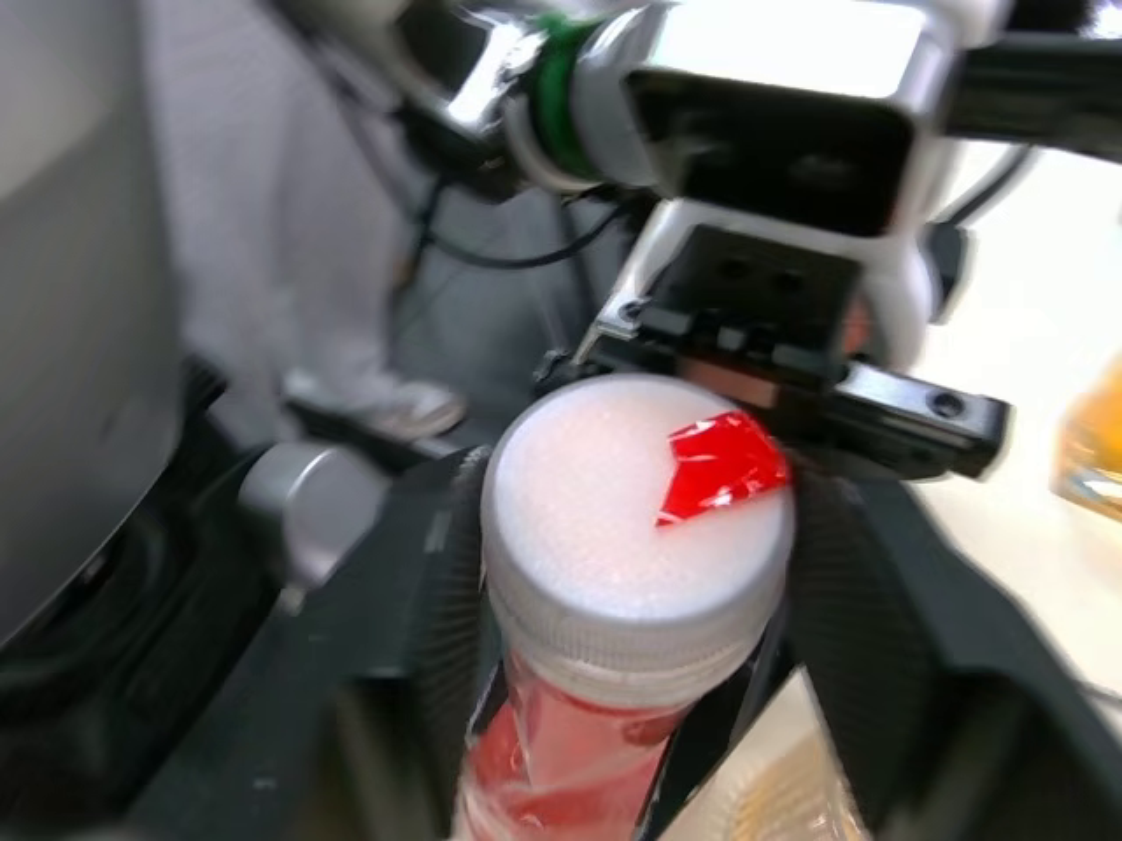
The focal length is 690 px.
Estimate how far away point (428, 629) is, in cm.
6.2
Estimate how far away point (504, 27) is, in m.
0.26
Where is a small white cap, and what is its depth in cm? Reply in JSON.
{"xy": [628, 612], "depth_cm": 7.4}
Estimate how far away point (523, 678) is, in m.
0.10
